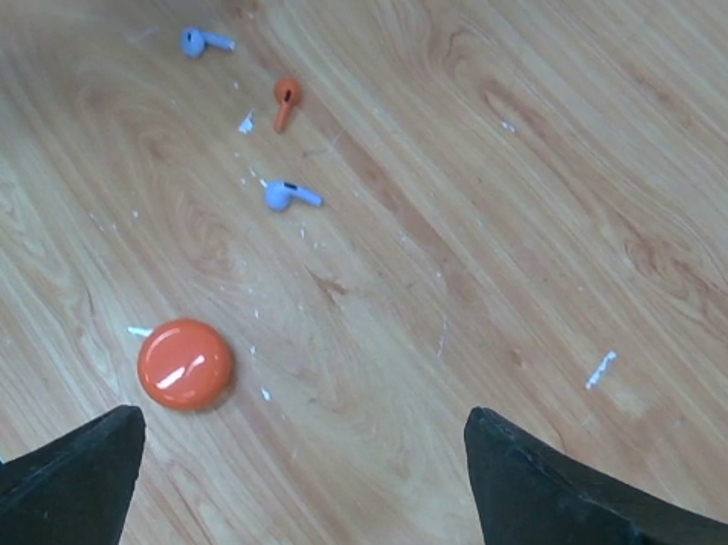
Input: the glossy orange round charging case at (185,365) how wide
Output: 5.0cm
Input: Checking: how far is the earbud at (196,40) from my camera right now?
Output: 36.6cm
